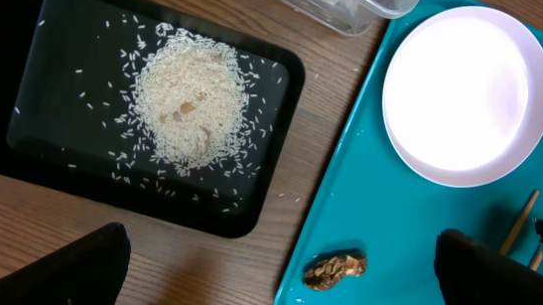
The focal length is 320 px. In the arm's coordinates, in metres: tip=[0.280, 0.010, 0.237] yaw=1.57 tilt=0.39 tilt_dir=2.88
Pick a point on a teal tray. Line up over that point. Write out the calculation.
Teal tray: pixel (380, 212)
Spot straight below the gripper: (257, 140)
Offset right in the image ≈ 0.136 m
Offset up in the image ≈ -0.080 m
Image right, in the arm's axes = (cos(yaw), sin(yaw)) = (cos(1.57), sin(1.57)) = (0.001, 1.000)
Image up, in the arm's axes = (-sin(yaw), cos(yaw)) = (-1.000, 0.001)
Move = offset right * image right + offset up * image up = 0.136 * (0.001, 1.000) + (-0.080) * (-1.000, 0.001) = (0.080, 0.136) m
Goal = tip + move = (0.280, 0.010) + (0.080, 0.136) = (0.360, 0.146) m
Length of the move = sqrt(0.080^2 + 0.136^2) = 0.158 m
Lined up before moving (within 0.02 m)? 0.158 >= 0.02, so no
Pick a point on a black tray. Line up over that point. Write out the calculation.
Black tray: pixel (26, 144)
Spot straight below the gripper: (257, 140)
Offset right in the image ≈ -0.228 m
Offset up in the image ≈ -0.004 m
Image right, in the arm's axes = (cos(yaw), sin(yaw)) = (cos(1.57), sin(1.57)) = (0.001, 1.000)
Image up, in the arm's axes = (-sin(yaw), cos(yaw)) = (-1.000, 0.001)
Move = offset right * image right + offset up * image up = -0.228 * (0.001, 1.000) + (-0.004) * (-1.000, 0.001) = (0.004, -0.228) m
Goal = tip + move = (0.280, 0.010) + (0.004, -0.228) = (0.284, -0.218) m
Length of the move = sqrt(0.004^2 + (-0.228)^2) = 0.228 m
Lined up before moving (within 0.02 m)? 0.228 >= 0.02, so no
